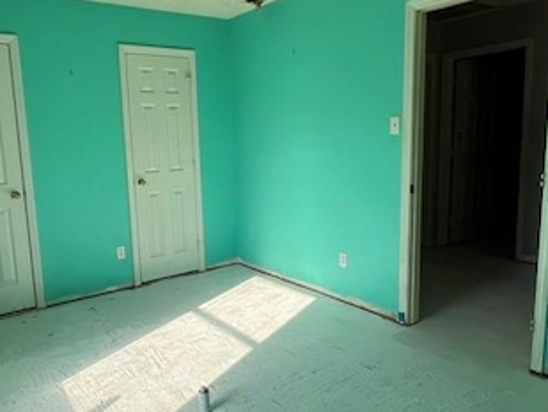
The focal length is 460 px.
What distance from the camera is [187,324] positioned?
10.3ft

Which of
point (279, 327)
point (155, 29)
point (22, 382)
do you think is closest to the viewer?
point (22, 382)

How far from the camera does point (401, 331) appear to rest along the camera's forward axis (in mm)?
3007

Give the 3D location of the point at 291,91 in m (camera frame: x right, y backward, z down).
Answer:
(0.12, -3.67, -0.90)

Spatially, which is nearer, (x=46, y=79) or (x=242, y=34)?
(x=46, y=79)

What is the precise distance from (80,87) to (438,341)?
304 centimetres

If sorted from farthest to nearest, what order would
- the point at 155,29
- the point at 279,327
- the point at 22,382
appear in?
the point at 155,29 → the point at 279,327 → the point at 22,382

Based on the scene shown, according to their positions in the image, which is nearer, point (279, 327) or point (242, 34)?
point (279, 327)

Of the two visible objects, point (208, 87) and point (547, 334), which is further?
point (208, 87)

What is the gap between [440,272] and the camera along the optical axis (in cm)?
425

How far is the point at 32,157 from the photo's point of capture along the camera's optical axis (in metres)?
3.24

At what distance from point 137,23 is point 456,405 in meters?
3.40

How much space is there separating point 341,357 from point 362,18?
2.12 metres

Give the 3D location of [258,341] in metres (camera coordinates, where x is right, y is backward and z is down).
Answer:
(-0.11, -2.88, 0.84)

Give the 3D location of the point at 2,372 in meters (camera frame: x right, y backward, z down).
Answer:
(-1.53, -2.48, 0.93)

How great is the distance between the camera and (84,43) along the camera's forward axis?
11.1 feet

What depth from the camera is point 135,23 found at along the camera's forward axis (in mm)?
3638

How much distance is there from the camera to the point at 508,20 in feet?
15.1

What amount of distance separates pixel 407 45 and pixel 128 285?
280cm

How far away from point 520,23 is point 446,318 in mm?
3011

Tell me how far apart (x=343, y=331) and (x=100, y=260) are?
2012 mm

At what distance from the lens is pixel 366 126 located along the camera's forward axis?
3.15 m

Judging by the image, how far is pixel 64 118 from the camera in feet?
11.0
